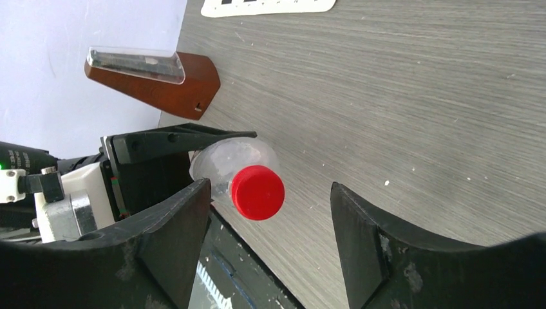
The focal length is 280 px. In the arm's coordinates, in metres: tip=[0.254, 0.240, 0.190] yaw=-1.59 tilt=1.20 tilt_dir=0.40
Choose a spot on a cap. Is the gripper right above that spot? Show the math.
Cap: at (257, 192)
Where the gripper would land: (401, 190)
Error right in the picture: about -0.015 m
Error up in the picture: about -0.002 m
Picture right, in the arm's axes = (cos(yaw), sin(yaw)) = (cos(-1.59), sin(-1.59)) = (-0.019, -1.000)
Picture up, in the arm's axes = (-sin(yaw), cos(yaw)) = (1.000, -0.019)
Move = error right * picture right + error up * picture up = -0.015 * (-0.019, -1.000) + (-0.002) * (1.000, -0.019) = (-0.002, 0.015) m
New position = tip + move = (0.254, 0.240) + (-0.002, 0.015) = (0.252, 0.255) m
Length of the move = sqrt((-0.002)^2 + 0.015^2) = 0.015 m
Lined up (within 0.02 m)? 0.015 < 0.02, so yes
